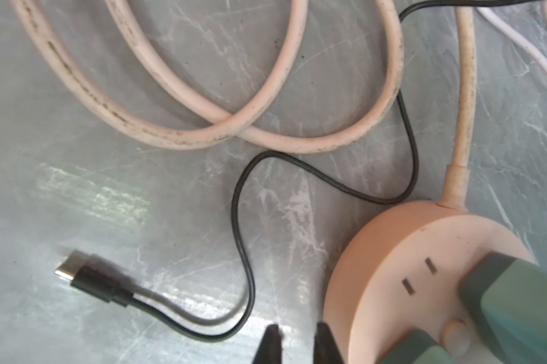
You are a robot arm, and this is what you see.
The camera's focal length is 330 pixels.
How far laterally do the gripper fingers have to travel to be aligned with the round pink socket hub near (399, 264), in millimetres? Roughly is fine.
Right by 41 millimetres
remaining TCP advance to the round pink socket hub near (399, 264), in millimetres? Roughly is fine.
37 millimetres
